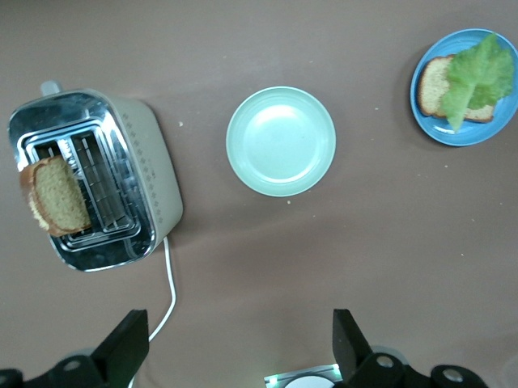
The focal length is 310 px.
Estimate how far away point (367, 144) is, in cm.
59.6
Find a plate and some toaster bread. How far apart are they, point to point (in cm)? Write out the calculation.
Plate: pixel (453, 137), depth ≈ 58.0 cm
Toaster bread: pixel (58, 198), depth ≈ 41.4 cm
Difference in the image plane ≈ 63.8 cm
Depth difference = 58.0 − 41.4 = 16.6 cm
Straight-line distance = √(difference in the image plane² + depth difference²) = √(63.8² + 16.6²) = 65.9 cm
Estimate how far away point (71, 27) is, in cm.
55.1
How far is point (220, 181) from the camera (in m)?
0.610
